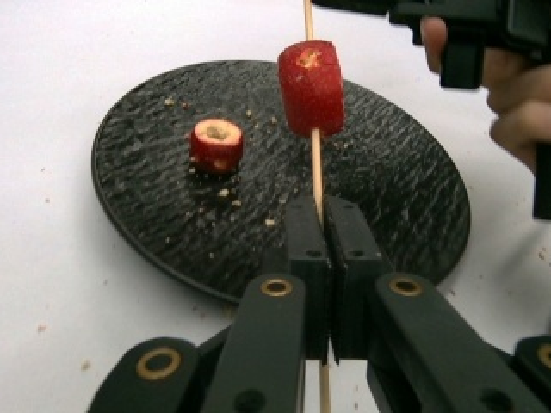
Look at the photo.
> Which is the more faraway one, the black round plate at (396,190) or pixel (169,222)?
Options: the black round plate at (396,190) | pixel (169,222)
the black round plate at (396,190)
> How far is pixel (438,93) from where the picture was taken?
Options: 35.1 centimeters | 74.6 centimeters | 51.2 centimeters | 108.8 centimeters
35.1 centimeters
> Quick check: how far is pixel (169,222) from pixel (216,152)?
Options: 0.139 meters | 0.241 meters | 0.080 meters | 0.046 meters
0.046 meters
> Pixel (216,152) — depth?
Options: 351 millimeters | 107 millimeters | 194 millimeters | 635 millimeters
194 millimeters
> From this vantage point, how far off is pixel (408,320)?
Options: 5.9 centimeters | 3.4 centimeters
5.9 centimeters
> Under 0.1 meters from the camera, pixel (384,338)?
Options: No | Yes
Yes
